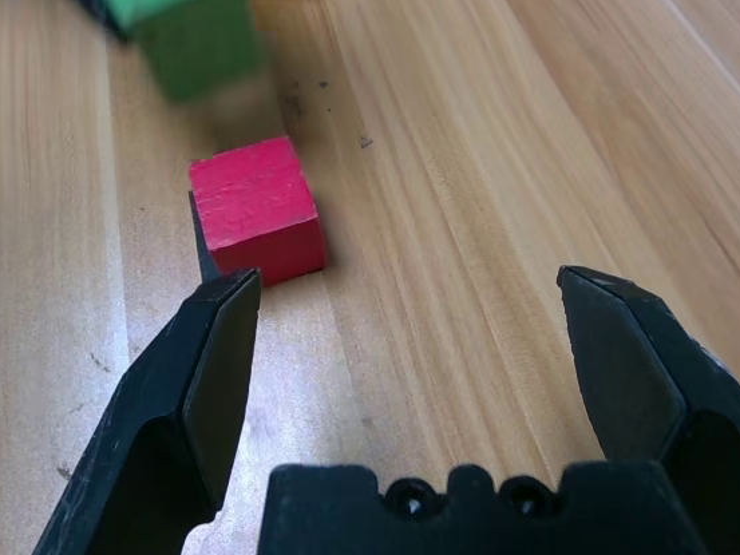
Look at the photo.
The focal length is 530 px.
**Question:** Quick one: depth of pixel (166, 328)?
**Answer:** 9.2 centimetres

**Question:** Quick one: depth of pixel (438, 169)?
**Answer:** 23.8 centimetres

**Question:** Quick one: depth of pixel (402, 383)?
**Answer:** 19.5 centimetres

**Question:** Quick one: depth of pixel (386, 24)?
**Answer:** 28.0 centimetres

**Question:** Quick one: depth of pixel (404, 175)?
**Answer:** 23.6 centimetres

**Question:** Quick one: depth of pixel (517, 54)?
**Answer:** 27.2 centimetres

